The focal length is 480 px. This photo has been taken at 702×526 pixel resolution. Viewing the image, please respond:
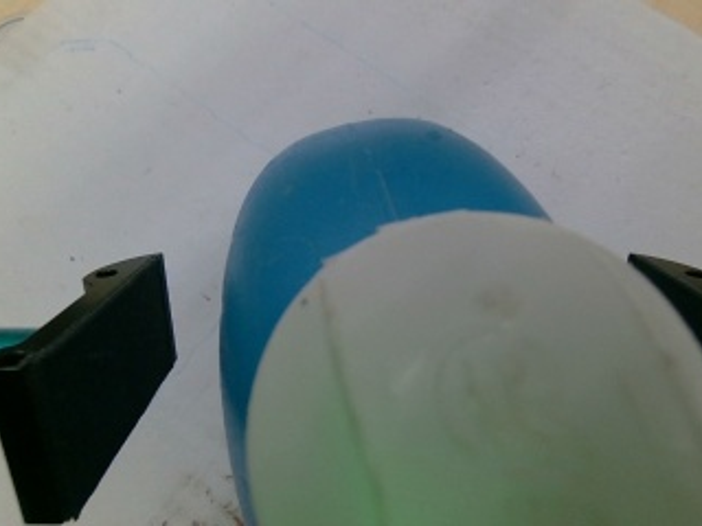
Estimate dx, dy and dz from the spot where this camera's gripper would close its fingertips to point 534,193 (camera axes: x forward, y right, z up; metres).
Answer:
(0.122, 0.081, 0.042)

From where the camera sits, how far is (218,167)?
243 millimetres

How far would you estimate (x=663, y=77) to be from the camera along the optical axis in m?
0.251

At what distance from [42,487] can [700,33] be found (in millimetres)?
364

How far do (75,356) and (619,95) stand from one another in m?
0.274

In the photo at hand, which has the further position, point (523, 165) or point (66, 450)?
point (523, 165)

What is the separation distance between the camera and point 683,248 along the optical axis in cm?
22.7

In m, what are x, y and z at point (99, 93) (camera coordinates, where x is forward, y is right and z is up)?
(0.256, -0.136, 0.092)

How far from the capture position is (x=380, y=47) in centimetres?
25.9

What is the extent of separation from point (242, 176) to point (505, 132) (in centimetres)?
13.7

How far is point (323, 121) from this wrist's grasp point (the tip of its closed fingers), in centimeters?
15.9

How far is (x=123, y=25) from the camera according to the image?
0.874 ft

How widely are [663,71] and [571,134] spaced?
65 millimetres

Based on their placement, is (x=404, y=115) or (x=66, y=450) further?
(x=404, y=115)

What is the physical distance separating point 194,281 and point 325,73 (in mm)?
130

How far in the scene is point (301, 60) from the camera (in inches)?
10.16

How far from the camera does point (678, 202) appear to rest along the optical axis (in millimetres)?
233

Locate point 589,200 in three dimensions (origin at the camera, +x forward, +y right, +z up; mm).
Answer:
(234, 117, 31)

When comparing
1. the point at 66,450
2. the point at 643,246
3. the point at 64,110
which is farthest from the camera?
the point at 64,110

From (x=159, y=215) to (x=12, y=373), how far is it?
188 mm

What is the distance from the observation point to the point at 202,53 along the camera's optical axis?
0.261 metres

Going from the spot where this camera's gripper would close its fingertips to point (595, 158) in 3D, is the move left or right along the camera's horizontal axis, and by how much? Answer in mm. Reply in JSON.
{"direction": "right", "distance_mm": 114}

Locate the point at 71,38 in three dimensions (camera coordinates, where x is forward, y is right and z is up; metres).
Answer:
(0.265, -0.157, 0.127)

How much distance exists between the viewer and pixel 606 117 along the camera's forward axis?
0.805 ft

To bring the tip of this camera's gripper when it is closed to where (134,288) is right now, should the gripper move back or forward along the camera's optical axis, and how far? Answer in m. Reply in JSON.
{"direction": "back", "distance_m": 0.025}

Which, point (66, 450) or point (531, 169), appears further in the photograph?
point (531, 169)

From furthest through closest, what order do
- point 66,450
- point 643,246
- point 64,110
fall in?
1. point 64,110
2. point 643,246
3. point 66,450
